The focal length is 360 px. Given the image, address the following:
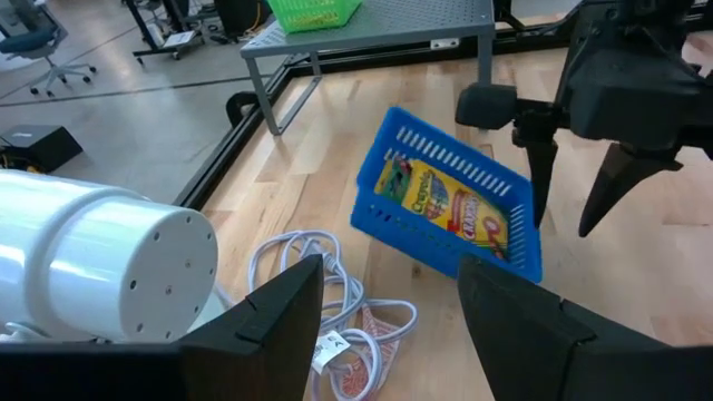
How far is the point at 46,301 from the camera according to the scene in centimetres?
20.2

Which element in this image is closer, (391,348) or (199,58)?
(391,348)

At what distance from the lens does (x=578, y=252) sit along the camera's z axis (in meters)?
0.31

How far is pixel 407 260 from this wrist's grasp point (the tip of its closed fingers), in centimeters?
23.6

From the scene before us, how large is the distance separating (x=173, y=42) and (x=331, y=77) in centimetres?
437.6

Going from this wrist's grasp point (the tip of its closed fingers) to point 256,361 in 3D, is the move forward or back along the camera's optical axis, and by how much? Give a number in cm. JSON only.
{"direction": "back", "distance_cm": 5.4}

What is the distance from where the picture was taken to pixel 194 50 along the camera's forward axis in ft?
13.99

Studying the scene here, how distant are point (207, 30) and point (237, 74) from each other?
156.2 centimetres

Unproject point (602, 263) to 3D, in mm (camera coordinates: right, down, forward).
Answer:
(204, 50, 300)

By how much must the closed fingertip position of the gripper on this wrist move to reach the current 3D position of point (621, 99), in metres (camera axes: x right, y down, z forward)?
(0.124, -0.073, 0.074)

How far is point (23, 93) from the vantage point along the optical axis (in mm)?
4061

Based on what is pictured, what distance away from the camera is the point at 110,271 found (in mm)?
196

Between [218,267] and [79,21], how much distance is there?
6473 mm

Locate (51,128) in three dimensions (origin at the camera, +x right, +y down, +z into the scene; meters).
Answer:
(-2.209, -0.542, 2.561)

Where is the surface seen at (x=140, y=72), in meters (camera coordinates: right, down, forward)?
(-2.436, -1.462, 3.984)

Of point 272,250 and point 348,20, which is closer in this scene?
point 272,250

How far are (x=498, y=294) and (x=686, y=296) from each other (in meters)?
0.29

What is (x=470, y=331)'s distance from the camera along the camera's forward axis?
3.82 inches

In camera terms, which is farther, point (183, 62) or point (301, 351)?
point (183, 62)

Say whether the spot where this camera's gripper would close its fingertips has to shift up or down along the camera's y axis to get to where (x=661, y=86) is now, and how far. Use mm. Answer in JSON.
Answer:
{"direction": "up", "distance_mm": 77}

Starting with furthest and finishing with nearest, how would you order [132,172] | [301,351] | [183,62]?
[183,62] → [132,172] → [301,351]

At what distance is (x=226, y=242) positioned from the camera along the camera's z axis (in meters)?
0.40

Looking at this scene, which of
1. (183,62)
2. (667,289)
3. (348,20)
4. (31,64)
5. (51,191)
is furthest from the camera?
(31,64)

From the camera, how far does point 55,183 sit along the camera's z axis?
0.24 meters

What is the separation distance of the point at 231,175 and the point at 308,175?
11.8cm

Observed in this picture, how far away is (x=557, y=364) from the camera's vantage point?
62 mm

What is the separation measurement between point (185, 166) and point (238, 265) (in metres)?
2.21
